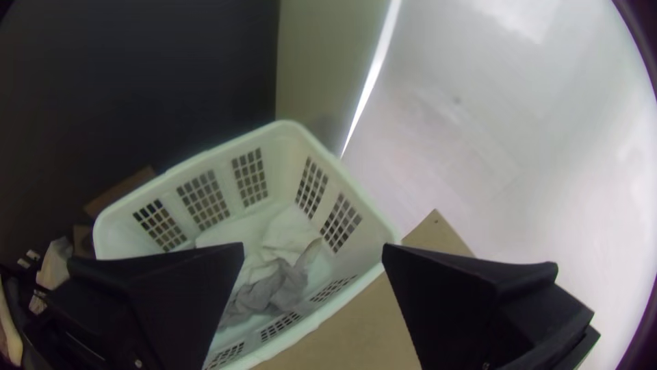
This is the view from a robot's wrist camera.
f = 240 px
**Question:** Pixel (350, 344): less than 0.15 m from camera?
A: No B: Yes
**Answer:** A

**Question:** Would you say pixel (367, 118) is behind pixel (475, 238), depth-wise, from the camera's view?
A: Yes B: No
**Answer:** A

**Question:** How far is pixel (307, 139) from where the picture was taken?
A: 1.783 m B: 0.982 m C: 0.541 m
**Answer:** C

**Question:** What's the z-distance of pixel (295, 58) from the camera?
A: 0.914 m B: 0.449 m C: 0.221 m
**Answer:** A

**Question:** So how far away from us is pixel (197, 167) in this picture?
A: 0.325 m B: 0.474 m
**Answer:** B

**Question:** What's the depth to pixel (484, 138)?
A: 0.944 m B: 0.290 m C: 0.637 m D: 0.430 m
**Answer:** D

